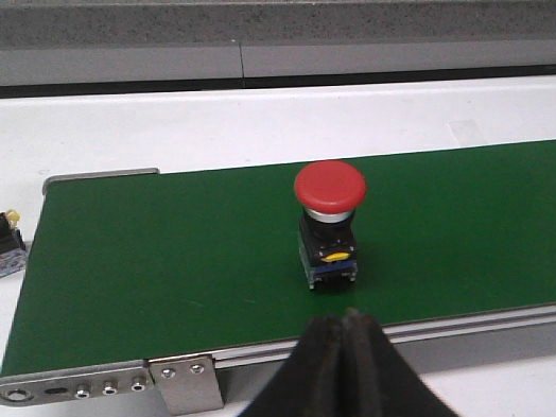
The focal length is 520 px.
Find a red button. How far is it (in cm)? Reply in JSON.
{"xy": [329, 186], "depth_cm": 26.8}
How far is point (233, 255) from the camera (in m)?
0.33
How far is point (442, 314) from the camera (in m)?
0.31
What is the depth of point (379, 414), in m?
0.08
